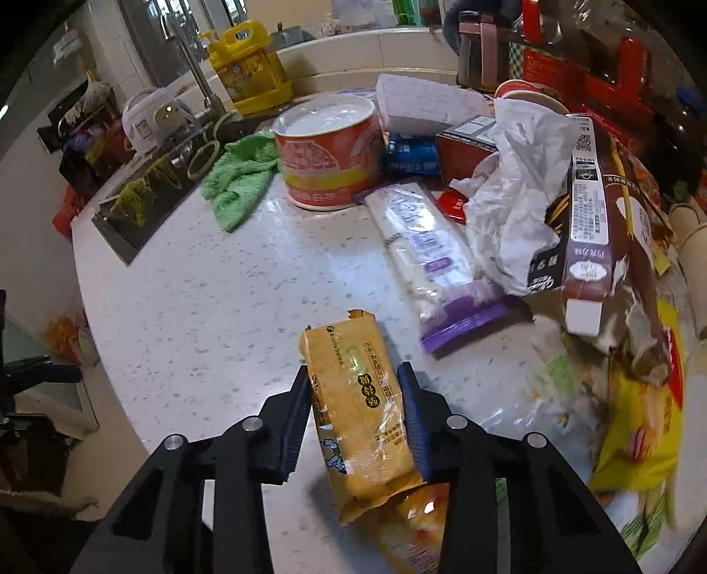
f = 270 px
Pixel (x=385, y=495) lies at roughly 8.5 centimeters from the camera.
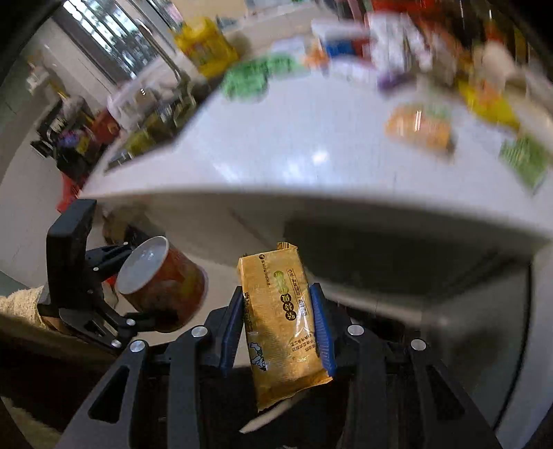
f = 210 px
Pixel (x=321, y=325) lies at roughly 8.7 centimeters from the camera.
